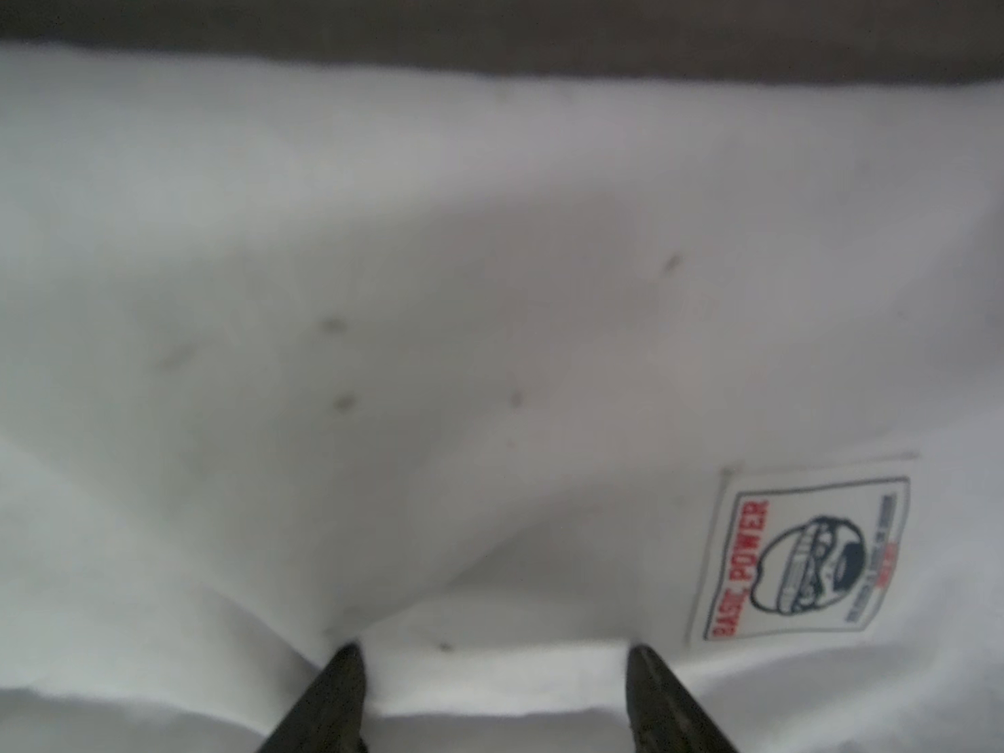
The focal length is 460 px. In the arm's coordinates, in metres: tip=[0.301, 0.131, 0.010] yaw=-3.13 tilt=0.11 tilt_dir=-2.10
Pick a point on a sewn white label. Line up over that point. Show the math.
Sewn white label: at (807, 553)
Where the gripper would land: (515, 665)
Offset right in the image ≈ 0.056 m
Offset up in the image ≈ 0.024 m
Image right, in the arm's axes = (cos(yaw), sin(yaw)) = (cos(-3.13), sin(-3.13)) = (-1.000, -0.012)
Image up, in the arm's axes = (-sin(yaw), cos(yaw)) = (0.012, -1.000)
Move = offset right · image right + offset up · image up = 0.056 · (-1.000, -0.012) + 0.024 · (0.012, -1.000) = (-0.056, -0.025) m
New position = tip + move = (0.301, 0.131) + (-0.056, -0.025) = (0.245, 0.106) m
Length of the move = √((-0.056)² + (-0.025)²) = 0.061 m
Lined up before moving (within 0.02 m)? 0.061 ≥ 0.02, so no
